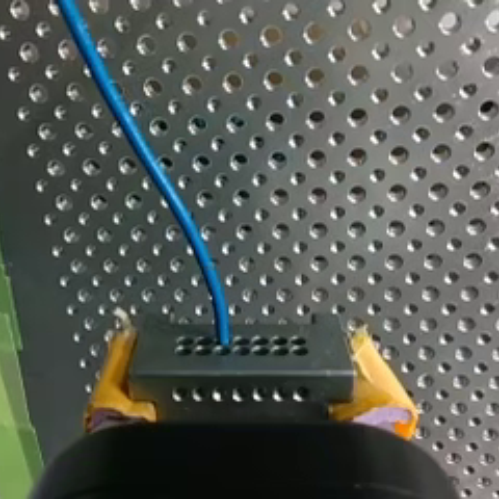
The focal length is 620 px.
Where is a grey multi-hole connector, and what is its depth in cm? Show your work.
Location: (269, 379)
Edge pixels: (129, 369), (352, 369)
Size in the image = 352 − 129 = 223 px
Actual size ≈ 4.4 cm
Depth = focal length × actual size / size in the image = 620 × 4.4 / 223 = 12.2 cm
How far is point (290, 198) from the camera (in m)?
0.330
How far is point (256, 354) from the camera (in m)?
0.129
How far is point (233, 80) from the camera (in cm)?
30.7
